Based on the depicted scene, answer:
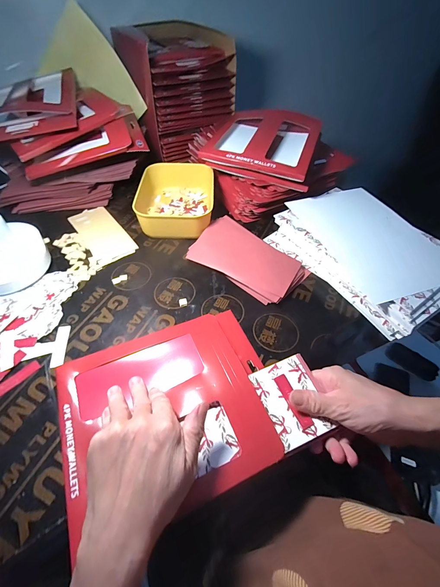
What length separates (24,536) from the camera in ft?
0.786

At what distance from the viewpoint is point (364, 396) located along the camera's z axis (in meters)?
0.268

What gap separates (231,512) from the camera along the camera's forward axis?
36.6 centimetres

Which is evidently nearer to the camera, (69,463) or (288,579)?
(288,579)

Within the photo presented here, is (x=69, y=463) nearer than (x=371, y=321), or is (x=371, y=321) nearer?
(x=69, y=463)

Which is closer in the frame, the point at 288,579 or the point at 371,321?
the point at 288,579

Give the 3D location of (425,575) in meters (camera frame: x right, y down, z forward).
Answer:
(0.132, 0.182, 0.175)

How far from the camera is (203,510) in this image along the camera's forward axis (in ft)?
1.180

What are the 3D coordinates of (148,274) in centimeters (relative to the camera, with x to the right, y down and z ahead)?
(-11.7, -3.2, 44.9)

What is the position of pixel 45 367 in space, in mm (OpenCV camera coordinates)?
(-218, 93, 340)

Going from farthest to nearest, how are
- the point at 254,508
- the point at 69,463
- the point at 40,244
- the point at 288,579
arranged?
the point at 40,244, the point at 254,508, the point at 69,463, the point at 288,579

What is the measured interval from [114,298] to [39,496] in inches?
9.53

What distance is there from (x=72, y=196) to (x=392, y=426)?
25.61 inches

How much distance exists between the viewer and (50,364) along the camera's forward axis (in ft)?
1.126

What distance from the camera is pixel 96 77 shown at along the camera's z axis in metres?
0.631

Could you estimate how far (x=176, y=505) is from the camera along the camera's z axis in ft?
0.712

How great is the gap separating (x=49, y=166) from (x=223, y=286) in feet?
1.445

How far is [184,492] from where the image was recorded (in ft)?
0.730

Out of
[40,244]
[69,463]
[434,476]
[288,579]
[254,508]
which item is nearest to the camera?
[288,579]

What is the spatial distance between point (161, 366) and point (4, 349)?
0.209 meters

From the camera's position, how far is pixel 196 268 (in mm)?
457

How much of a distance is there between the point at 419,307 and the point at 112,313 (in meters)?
0.427

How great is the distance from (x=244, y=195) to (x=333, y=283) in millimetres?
233
